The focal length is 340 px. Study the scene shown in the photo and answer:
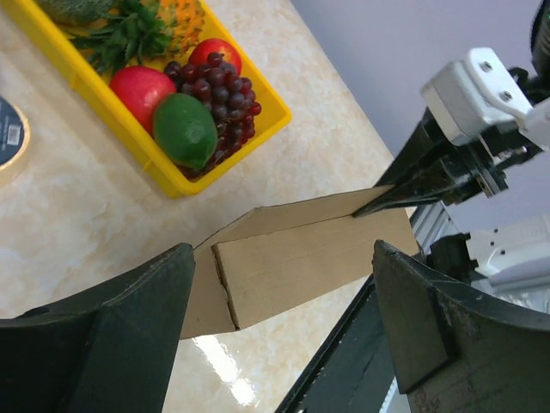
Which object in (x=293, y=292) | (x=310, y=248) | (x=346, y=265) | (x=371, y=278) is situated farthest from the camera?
(x=371, y=278)

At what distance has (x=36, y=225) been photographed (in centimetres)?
32.6

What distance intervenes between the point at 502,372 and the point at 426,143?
208 millimetres

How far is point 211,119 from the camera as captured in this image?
36.7 cm

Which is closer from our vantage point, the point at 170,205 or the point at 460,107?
the point at 460,107

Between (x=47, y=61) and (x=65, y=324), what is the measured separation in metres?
0.448

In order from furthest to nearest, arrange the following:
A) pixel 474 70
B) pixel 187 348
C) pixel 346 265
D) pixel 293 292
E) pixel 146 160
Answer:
pixel 146 160 > pixel 187 348 > pixel 346 265 > pixel 293 292 > pixel 474 70

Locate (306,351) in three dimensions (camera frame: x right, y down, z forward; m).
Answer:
(0.037, 0.199, 0.462)

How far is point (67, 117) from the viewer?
0.383 m

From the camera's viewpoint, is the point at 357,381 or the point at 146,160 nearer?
the point at 146,160

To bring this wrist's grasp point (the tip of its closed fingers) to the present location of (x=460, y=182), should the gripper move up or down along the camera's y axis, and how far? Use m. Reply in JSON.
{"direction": "up", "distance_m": 0.036}

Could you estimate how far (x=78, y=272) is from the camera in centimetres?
33.4

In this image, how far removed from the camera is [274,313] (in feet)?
0.777

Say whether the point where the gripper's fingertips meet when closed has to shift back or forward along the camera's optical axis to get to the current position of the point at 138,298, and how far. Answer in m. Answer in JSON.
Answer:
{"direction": "back", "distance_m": 0.055}

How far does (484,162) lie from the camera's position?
0.228 meters

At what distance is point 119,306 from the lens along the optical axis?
8.4cm

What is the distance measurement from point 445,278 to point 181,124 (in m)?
0.307

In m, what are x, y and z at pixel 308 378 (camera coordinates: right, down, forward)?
(0.039, 0.229, 0.448)

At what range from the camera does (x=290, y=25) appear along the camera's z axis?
764 mm

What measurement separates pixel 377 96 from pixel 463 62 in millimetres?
704

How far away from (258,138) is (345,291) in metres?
0.283

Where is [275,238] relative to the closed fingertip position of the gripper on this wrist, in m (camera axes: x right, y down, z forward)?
(-0.004, 0.005, 0.111)

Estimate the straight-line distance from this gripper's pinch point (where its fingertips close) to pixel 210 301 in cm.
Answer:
10.5

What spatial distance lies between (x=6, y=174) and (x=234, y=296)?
25.6 cm

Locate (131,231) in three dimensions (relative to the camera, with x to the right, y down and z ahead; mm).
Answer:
(-169, 27, 380)

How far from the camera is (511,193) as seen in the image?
2.511ft

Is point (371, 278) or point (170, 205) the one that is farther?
point (371, 278)
